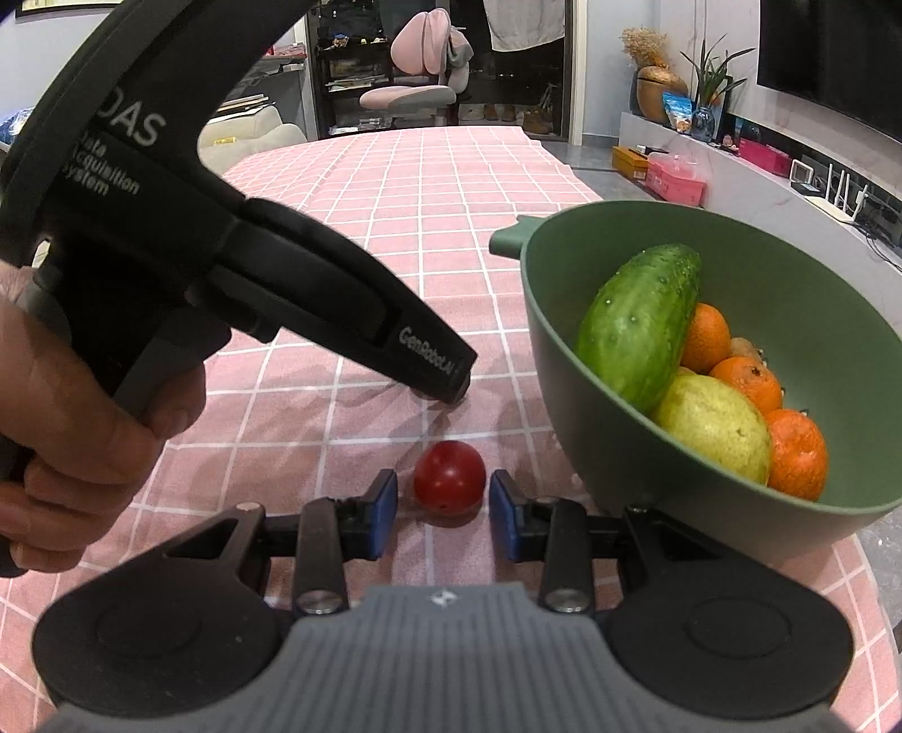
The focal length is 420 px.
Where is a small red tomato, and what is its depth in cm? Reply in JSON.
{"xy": [449, 477], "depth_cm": 14.1}
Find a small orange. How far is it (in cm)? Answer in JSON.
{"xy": [800, 459], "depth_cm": 12.4}
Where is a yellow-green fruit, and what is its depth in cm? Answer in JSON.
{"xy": [712, 418], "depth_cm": 11.4}
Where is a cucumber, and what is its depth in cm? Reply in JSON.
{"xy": [631, 339], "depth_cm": 10.9}
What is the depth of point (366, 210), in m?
0.41
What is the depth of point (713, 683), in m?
0.03
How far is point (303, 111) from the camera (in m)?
2.16
